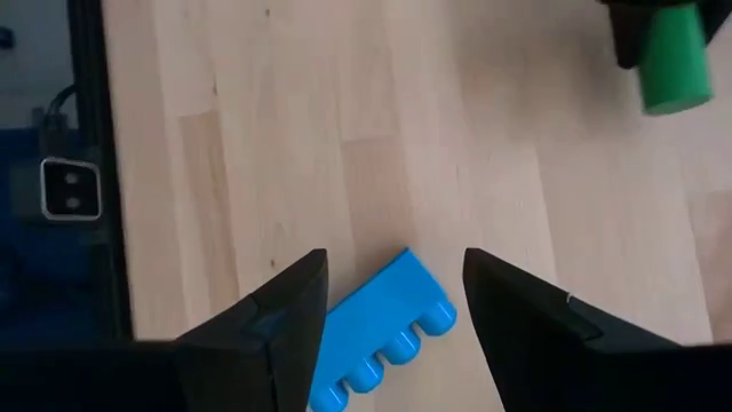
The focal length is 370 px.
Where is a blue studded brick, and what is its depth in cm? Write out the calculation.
Pixel: (378, 326)
Opposite edges: (340, 302), (389, 363)
Apparent size = sqrt((389 - 340)^2 + (363 - 302)^2) = 78 px
True size ≈ 5.3 cm
Distance = focal length * true size / apparent size = 370 * 5.3 / 78 = 25.1 cm
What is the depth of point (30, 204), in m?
0.25
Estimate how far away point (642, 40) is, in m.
0.21
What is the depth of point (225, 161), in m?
0.30
